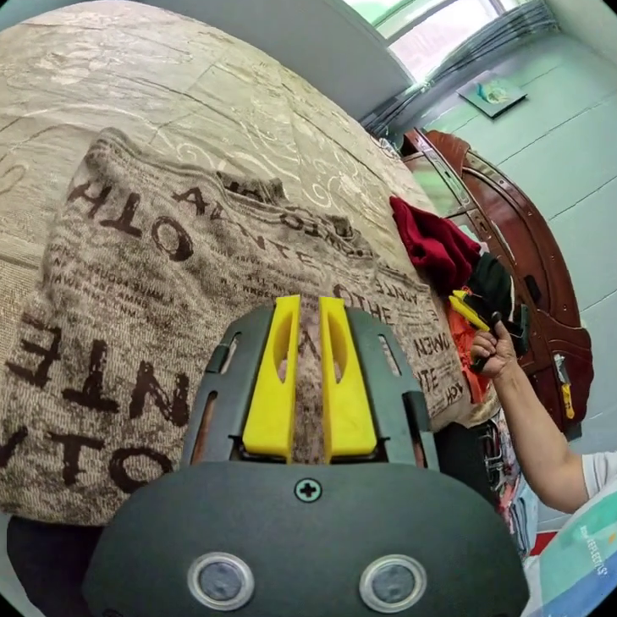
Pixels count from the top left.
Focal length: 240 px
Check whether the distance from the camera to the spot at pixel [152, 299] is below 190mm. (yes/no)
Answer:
Yes.
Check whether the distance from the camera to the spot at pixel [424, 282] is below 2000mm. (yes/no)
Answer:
Yes.
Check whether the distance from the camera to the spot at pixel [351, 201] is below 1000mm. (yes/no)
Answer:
Yes.
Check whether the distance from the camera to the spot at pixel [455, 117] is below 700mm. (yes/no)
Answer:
No.
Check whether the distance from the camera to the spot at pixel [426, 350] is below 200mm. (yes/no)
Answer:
No.
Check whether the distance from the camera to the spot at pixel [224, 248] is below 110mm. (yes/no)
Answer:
No.
